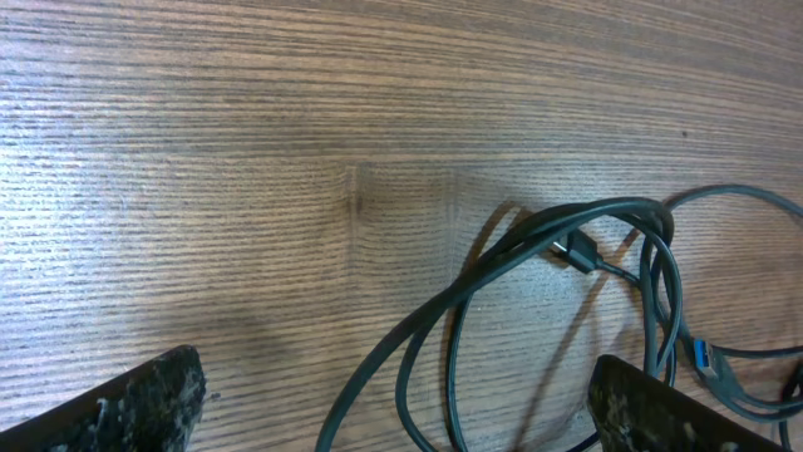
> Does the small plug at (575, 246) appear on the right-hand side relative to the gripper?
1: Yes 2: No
1
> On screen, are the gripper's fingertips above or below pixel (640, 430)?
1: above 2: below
1
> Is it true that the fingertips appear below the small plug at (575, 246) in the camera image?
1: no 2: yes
2
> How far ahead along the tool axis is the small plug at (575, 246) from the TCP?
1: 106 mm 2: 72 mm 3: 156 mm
2
